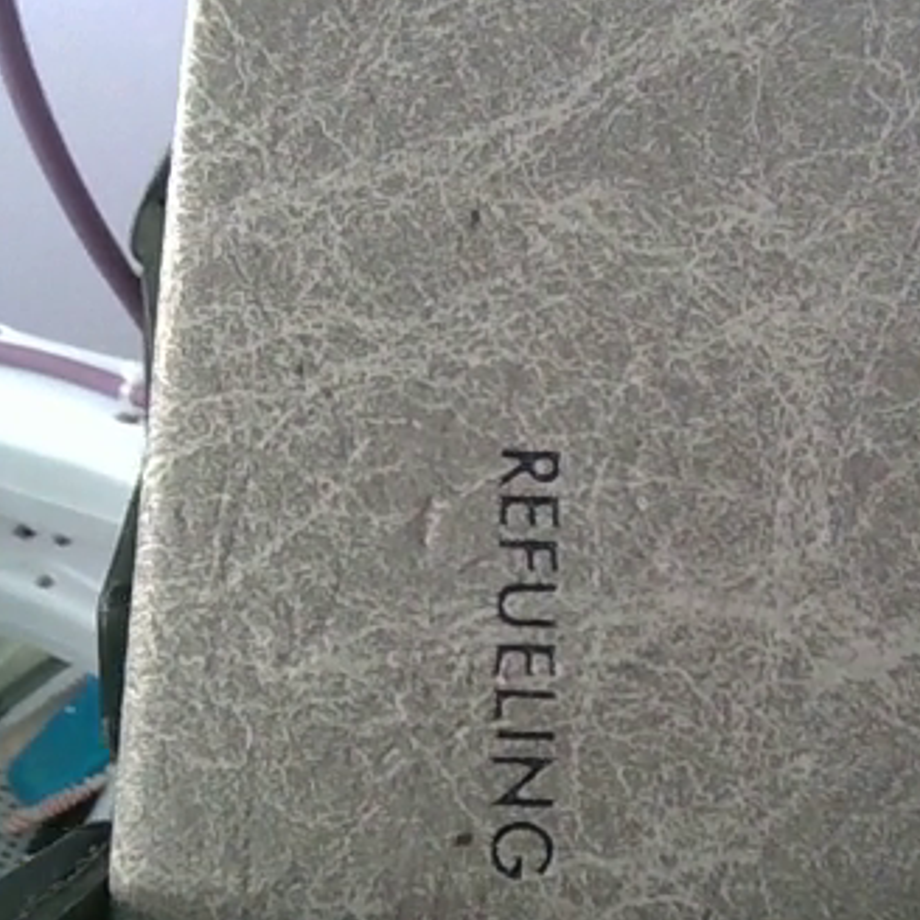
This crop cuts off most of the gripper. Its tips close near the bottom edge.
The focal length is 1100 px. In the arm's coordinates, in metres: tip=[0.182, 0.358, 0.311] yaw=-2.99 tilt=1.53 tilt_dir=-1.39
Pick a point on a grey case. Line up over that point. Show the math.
Grey case: at (545, 845)
Where the gripper would land: (543, 878)
Error right in the image ≈ 0.008 m
Error up in the image ≈ -0.011 m, after correcting for the viewing angle (in raw pixels, the point is above the landing spot)
Image right, in the arm's axes = (cos(yaw), sin(yaw)) = (cos(-2.99), sin(-2.99)) = (-0.989, -0.151)
Image up, in the arm's axes = (-sin(yaw), cos(yaw)) = (0.151, -0.989)
Move = error right × image right + error up × image up = 0.008 × (-0.989, -0.151) + (-0.011) × (0.151, -0.989) = (-0.010, 0.010) m
Goal = tip + move = (0.182, 0.358) + (-0.010, 0.010) = (0.172, 0.368) m
Length of the move = √((-0.010)² + 0.010²) = 0.014 m
Lined up already (within 0.02 m)? 0.014 < 0.02, so yes
